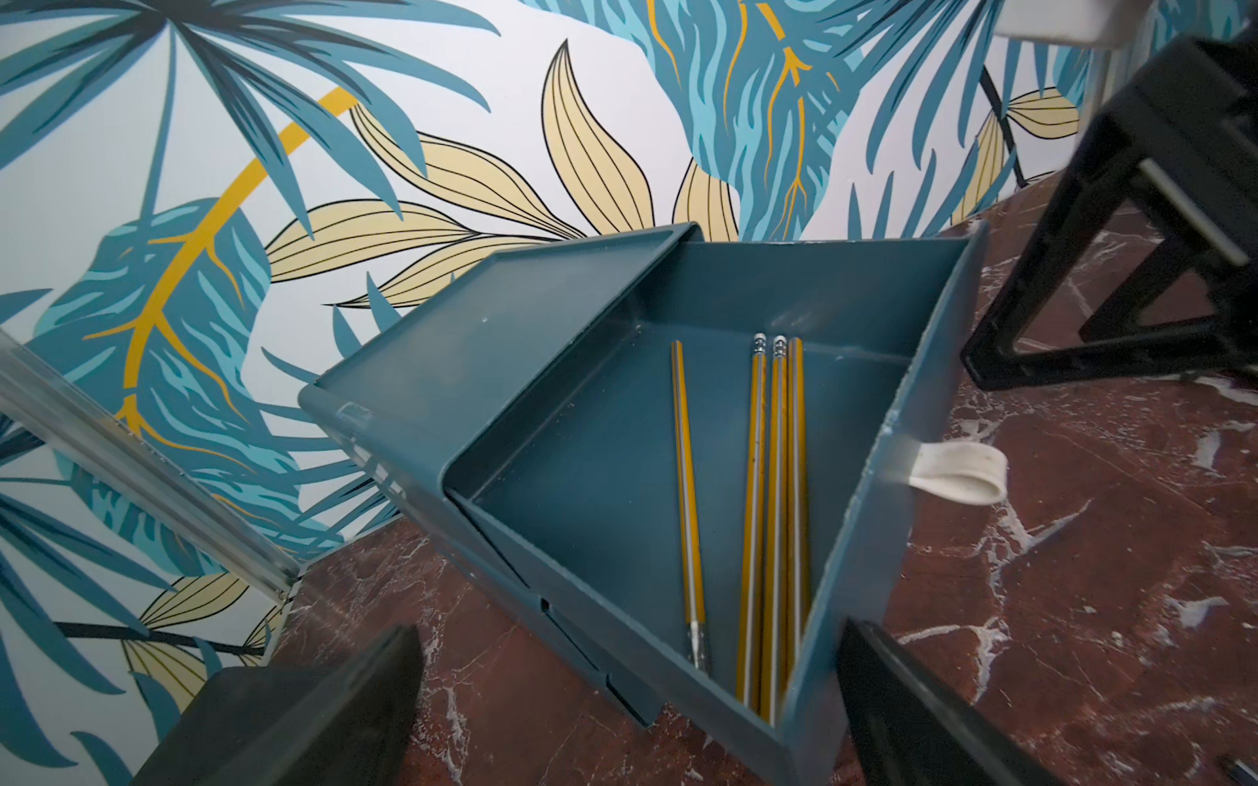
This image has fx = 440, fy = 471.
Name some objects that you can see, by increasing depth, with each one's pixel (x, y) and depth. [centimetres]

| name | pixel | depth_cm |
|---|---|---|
| blue metal box | [806, 671] | 8.0 |
| yellow pencil | [746, 643] | 14.9 |
| yellow pencil | [798, 576] | 15.7 |
| yellow pencil | [695, 614] | 16.0 |
| yellow pencil | [776, 452] | 19.8 |

